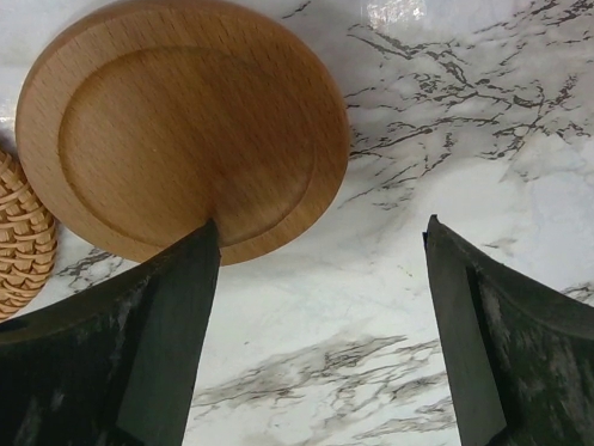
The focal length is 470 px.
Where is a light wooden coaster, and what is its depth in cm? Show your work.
Pixel: (173, 112)
Edge pixels: (16, 122), (348, 136)
Size in the image = √((348 − 16)² + (136 − 122)²) = 332 px
Physical size ≈ 8.7 cm
Depth = focal length × physical size ÷ size in the image = 470 × 8.7 ÷ 332 = 12.3 cm
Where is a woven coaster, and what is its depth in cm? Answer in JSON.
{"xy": [4, 226], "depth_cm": 13.5}
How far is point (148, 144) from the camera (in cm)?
12.8
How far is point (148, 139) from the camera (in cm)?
12.8
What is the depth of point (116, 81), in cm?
11.7
